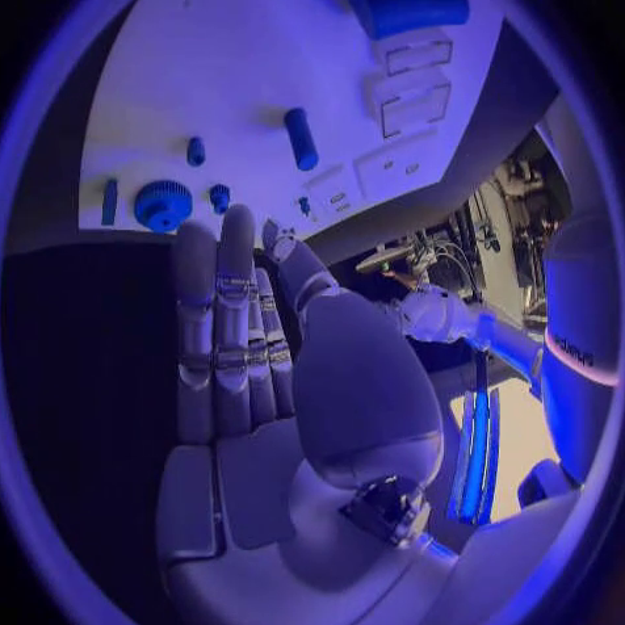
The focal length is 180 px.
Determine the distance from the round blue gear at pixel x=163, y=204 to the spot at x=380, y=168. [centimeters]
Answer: I'd say 25.3 cm.
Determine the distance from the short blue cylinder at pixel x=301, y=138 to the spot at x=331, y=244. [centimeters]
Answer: I'd say 38.7 cm.
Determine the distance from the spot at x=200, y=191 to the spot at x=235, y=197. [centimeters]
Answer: I'd say 4.3 cm.
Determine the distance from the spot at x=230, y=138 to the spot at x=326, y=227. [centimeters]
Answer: I'd say 27.8 cm.
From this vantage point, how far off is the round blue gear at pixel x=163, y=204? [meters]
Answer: Roughly 0.117 m.
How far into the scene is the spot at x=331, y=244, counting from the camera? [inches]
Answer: 18.8 in.
